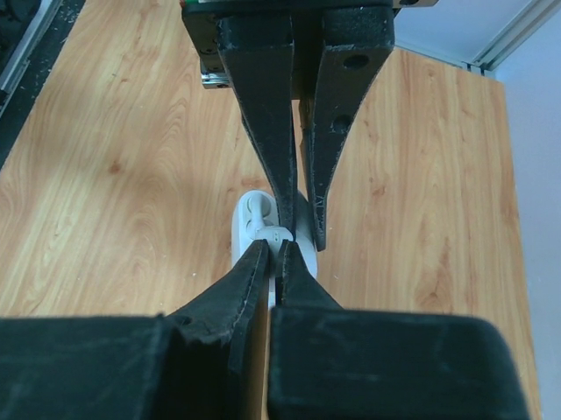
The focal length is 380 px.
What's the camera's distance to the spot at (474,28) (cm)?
67.9
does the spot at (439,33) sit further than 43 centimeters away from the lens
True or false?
True.
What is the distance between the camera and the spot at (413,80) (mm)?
635
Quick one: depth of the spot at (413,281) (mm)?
501
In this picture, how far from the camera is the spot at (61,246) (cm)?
41.4
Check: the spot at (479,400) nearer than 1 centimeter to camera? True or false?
False.
